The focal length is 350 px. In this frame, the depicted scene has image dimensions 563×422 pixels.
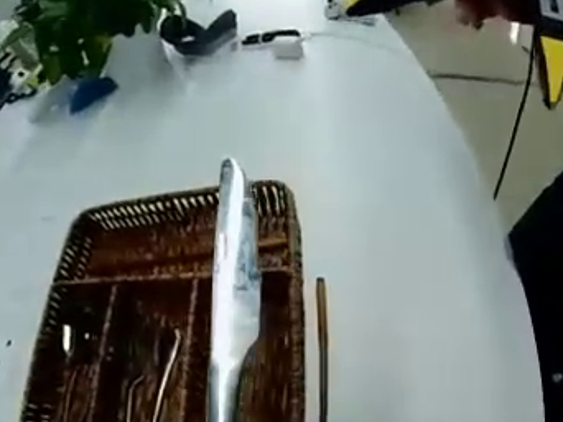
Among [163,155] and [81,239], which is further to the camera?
[163,155]

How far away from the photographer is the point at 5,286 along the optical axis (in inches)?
14.98

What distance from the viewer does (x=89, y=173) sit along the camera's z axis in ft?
1.611

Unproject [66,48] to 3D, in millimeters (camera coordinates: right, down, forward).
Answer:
(-368, -314, 497)

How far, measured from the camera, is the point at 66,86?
0.675 metres

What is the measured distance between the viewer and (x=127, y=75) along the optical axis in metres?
0.646

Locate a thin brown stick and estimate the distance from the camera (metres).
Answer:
[323, 365], 0.272 metres

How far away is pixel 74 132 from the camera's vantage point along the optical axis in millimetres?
592

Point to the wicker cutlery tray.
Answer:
[285,218]

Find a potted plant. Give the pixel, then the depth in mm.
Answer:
(99,0), 447 mm

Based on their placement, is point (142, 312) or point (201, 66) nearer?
point (142, 312)

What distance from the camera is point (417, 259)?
0.321 m

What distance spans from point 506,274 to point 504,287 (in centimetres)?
1.5

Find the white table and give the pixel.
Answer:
(404, 165)

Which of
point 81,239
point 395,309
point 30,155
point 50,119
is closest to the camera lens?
point 395,309

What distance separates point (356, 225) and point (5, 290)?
478mm

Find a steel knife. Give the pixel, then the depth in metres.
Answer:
[232, 279], 0.130 metres

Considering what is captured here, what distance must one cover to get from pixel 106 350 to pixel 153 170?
0.888ft

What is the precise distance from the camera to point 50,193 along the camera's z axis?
485 millimetres

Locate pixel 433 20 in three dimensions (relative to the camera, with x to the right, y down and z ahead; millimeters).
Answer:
(1198, -1472, 2199)

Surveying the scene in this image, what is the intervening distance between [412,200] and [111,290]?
329 mm

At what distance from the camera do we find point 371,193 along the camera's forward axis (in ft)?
1.244
